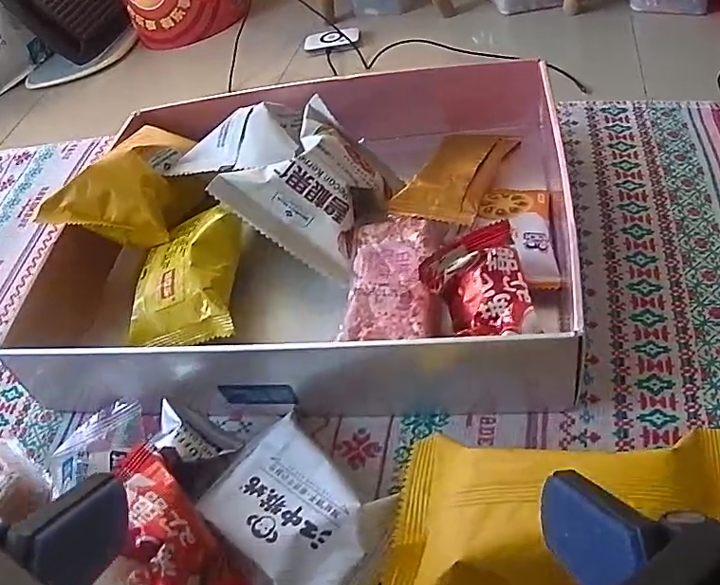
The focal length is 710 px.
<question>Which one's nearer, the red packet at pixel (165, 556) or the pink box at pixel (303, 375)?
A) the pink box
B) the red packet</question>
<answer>B</answer>
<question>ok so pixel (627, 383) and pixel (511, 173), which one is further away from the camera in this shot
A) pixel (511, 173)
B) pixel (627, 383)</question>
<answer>A</answer>
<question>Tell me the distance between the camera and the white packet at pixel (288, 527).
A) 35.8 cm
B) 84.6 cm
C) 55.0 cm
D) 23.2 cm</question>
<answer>D</answer>
